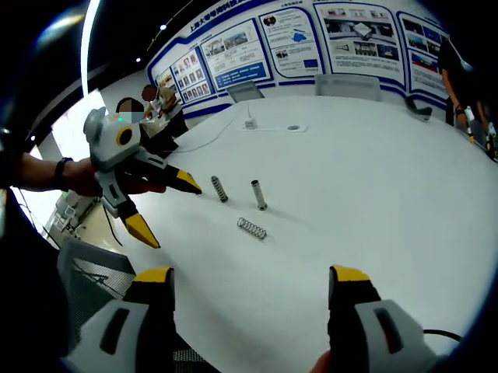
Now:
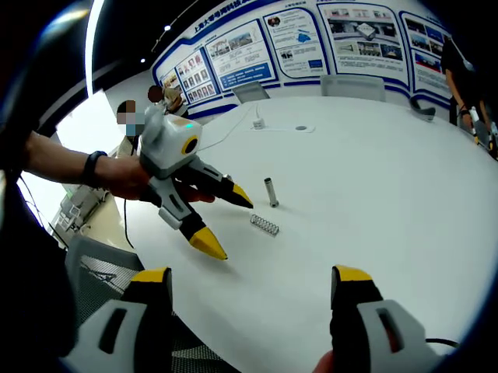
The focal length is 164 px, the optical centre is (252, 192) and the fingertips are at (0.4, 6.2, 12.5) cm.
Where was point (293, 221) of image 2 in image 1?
[283, 224]
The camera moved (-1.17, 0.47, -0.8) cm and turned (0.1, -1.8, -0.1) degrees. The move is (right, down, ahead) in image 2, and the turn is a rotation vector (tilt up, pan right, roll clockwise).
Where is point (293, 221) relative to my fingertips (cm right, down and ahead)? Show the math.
Match in image 1: (283, 224)
Lens distortion: small
Corrected for the turn = (283, 224) rotated by (-0.1, 1.8, 0.1) degrees = (288, 225)
Parallax in x = 288 - 293 = -5 px, too small to triangulate
Estimated depth ≈ 25.3 cm
Right of the camera ≈ 6.6 cm
Down from the camera ≈ 4.7 cm
From the fingertips = (right, down, depth) - fingertips = (6.6, 4.7, 25.3) - (0.4, 6.2, 12.5) = (6.2, -1.5, 12.8) cm
Between the fingers? no
